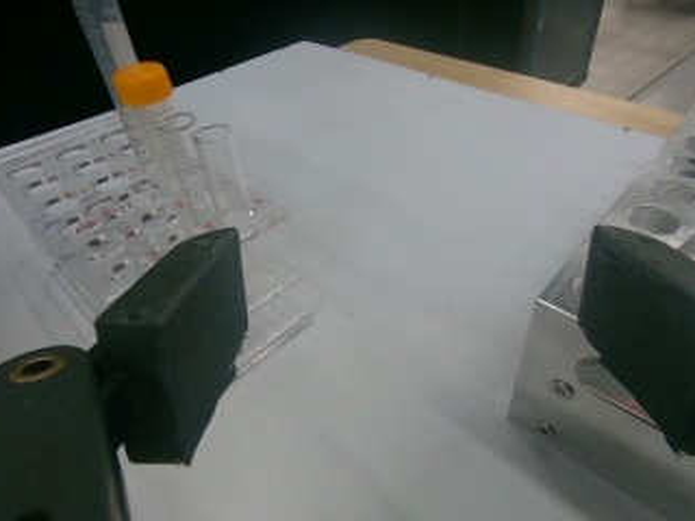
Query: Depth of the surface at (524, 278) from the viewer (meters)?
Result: 0.255 m.
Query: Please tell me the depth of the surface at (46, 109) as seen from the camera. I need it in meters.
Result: It's about 0.711 m away.
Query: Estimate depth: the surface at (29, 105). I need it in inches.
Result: 27.3 in or so.
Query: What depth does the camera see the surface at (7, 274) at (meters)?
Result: 0.301 m or so.
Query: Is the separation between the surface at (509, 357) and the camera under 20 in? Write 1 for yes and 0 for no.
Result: 1
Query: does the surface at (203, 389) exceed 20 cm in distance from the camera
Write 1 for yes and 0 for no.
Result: 0
